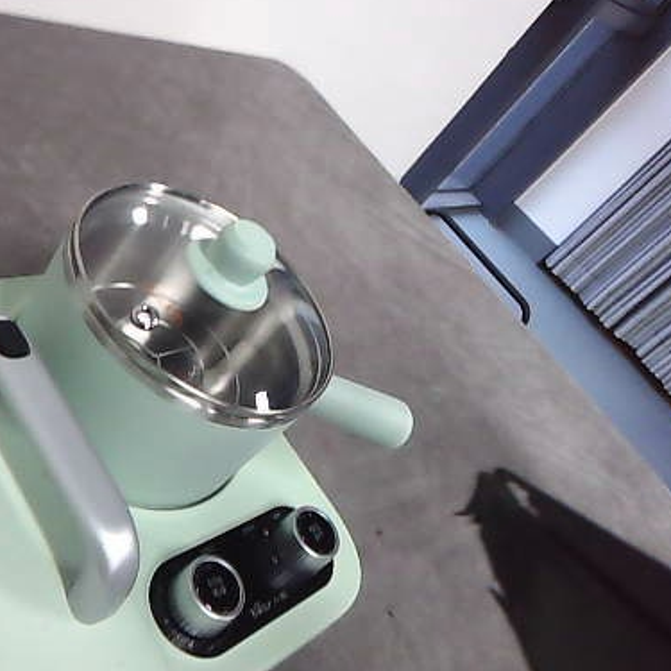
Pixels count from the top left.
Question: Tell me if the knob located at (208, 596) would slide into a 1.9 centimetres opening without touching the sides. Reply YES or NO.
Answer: NO

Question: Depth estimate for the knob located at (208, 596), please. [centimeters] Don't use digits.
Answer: thirty-nine centimetres

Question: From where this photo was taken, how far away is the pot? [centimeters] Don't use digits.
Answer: forty-two centimetres

